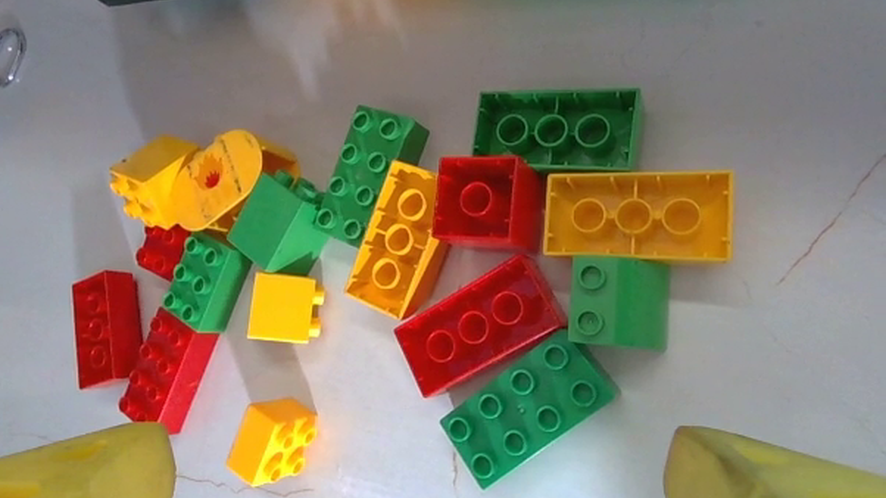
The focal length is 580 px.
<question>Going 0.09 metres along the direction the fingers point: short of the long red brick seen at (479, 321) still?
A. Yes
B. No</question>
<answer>A. Yes</answer>
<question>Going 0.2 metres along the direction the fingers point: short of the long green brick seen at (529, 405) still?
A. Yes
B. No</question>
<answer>B. No</answer>
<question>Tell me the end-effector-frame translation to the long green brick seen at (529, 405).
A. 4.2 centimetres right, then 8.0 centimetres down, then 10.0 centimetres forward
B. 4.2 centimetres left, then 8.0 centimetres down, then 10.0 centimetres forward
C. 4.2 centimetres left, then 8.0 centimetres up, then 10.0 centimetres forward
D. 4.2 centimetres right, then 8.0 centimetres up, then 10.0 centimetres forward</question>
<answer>A. 4.2 centimetres right, then 8.0 centimetres down, then 10.0 centimetres forward</answer>
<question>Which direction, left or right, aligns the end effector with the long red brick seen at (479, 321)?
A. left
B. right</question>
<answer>B. right</answer>
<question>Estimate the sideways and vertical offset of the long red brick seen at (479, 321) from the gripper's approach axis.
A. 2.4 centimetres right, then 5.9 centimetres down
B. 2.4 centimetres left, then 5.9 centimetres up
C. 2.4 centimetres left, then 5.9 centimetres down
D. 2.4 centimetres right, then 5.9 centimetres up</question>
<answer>A. 2.4 centimetres right, then 5.9 centimetres down</answer>
